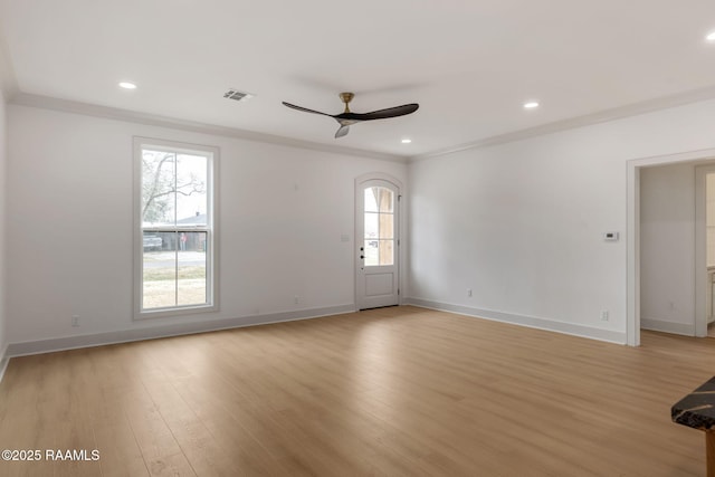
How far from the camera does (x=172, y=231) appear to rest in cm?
540

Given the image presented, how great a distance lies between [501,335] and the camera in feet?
17.4

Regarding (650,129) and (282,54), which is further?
(650,129)

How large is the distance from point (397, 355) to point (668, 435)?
2389 mm

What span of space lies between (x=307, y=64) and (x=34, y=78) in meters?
2.74

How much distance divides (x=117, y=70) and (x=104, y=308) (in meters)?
2.76

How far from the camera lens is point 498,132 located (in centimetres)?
595

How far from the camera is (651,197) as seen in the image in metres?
5.69

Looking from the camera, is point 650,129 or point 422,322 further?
point 422,322

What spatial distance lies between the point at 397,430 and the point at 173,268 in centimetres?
397

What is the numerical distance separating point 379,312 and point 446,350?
2.54 meters

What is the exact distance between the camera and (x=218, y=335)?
5.33 m

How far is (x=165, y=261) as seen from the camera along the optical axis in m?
5.34

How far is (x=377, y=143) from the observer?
21.8 feet

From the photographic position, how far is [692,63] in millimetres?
3564

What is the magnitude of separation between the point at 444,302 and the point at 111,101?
571 cm

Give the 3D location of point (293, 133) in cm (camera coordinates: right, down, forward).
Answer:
(-96, -156, 600)

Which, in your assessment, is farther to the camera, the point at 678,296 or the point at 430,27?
the point at 678,296

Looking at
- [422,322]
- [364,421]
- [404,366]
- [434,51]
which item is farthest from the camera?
[422,322]

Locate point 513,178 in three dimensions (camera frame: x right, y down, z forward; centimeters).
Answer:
(235, -91, 609)

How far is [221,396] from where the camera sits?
10.7 feet

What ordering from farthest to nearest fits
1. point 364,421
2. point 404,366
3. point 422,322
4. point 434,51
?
point 422,322 > point 404,366 > point 434,51 > point 364,421

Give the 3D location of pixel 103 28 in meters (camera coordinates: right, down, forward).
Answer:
(-1.90, -1.57, 3.01)
